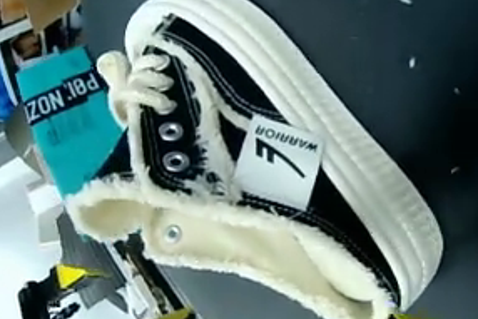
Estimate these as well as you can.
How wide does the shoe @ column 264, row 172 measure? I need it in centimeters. 12.5
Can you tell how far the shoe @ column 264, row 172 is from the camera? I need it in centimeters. 15.0
